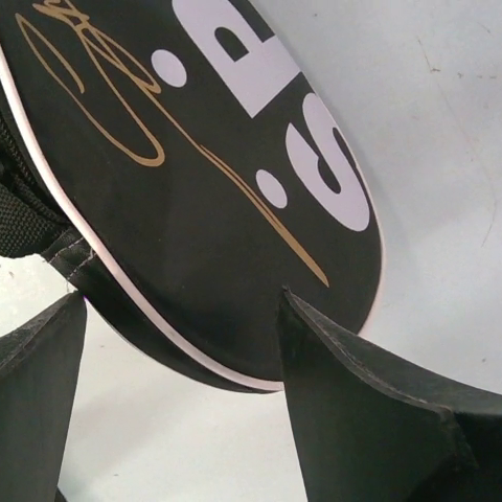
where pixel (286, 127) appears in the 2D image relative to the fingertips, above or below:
above
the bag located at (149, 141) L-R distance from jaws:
11 mm left
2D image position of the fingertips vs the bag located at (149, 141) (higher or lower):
lower
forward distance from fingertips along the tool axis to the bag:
53 mm
